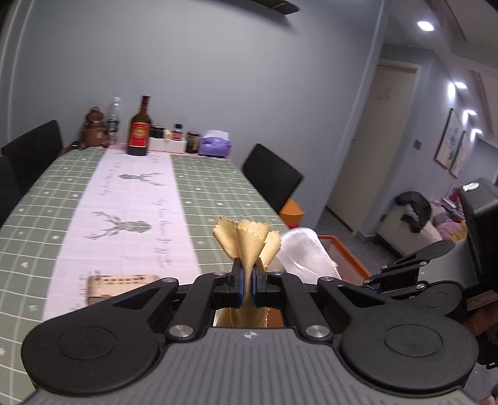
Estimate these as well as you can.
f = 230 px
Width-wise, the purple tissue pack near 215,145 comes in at 15.2 cm.
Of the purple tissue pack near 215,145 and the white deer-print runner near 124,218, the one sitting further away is the purple tissue pack.
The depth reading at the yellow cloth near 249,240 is 13.9 cm.
